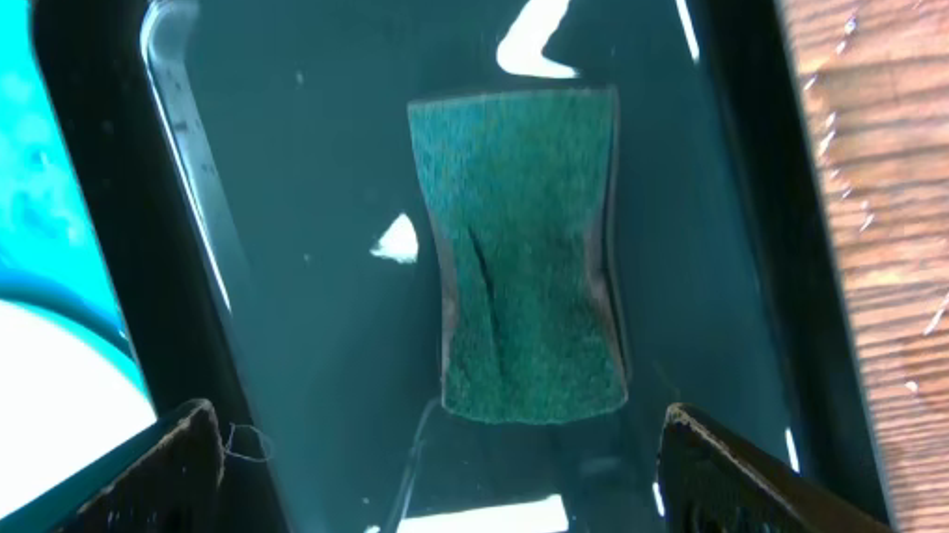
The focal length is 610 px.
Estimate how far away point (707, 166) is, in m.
0.178
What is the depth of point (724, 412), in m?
0.188
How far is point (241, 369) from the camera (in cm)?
20.8
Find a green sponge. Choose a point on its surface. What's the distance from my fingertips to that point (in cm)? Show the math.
Where the fingertips would meet: at (435, 436), depth: about 9.5 cm
Green sponge: at (513, 150), depth: about 16.2 cm
Forward = object depth - fingertip depth = 16.2 - 9.5 = 6.7 cm
Right of the fingertips: about 2.1 cm
Down from the fingertips: about -5.2 cm
Straight-line distance = sqrt(forward^2 + right^2 + down^2) = sqrt(6.7^2 + 2.1^2 + (-5.2)^2) = 8.7 cm
